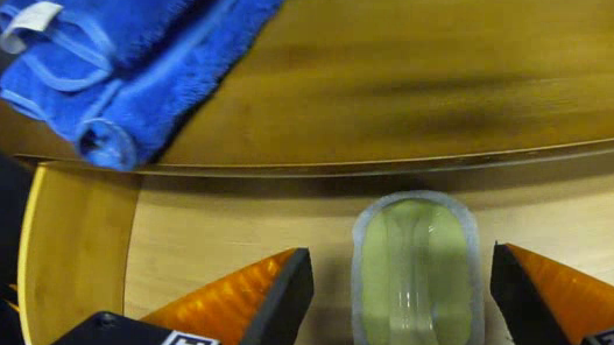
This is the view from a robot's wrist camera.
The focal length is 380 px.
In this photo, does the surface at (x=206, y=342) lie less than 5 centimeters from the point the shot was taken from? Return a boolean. false
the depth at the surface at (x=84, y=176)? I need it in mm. It's 256 millimeters away.
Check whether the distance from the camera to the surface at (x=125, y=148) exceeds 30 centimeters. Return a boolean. false
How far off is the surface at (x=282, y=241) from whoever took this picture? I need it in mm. Roughly 248 millimeters.
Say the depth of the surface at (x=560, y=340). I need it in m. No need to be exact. It's about 0.07 meters away.
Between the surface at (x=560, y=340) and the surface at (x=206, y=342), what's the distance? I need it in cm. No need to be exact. ~8 centimeters
